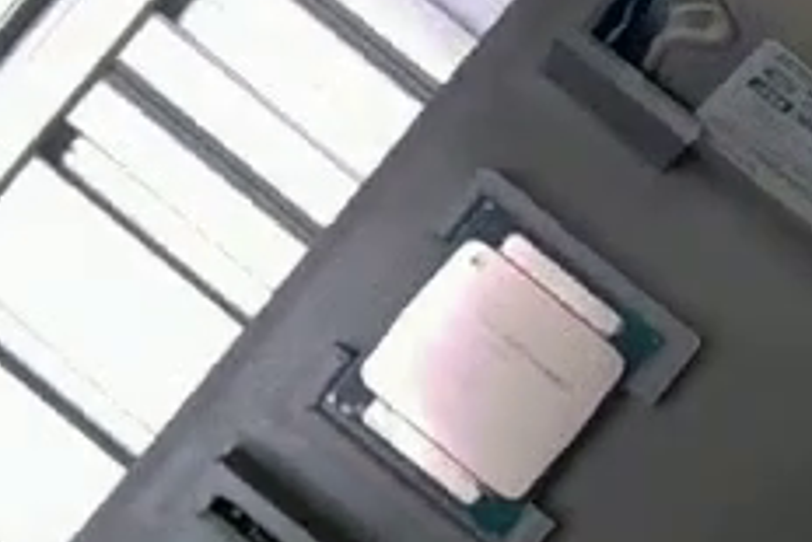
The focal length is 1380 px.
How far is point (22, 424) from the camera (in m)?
0.30
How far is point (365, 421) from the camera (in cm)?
27.7
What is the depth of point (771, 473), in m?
0.29
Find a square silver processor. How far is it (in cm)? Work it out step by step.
Pixel: (488, 375)
Edges: (418, 464), (567, 278)
Size in the image = √((567 − 418)² + (464 − 278)²) = 238 px
True size ≈ 4.8 cm
Depth = focal length × true size ÷ size in the image = 1380 × 4.8 ÷ 238 = 27.8 cm
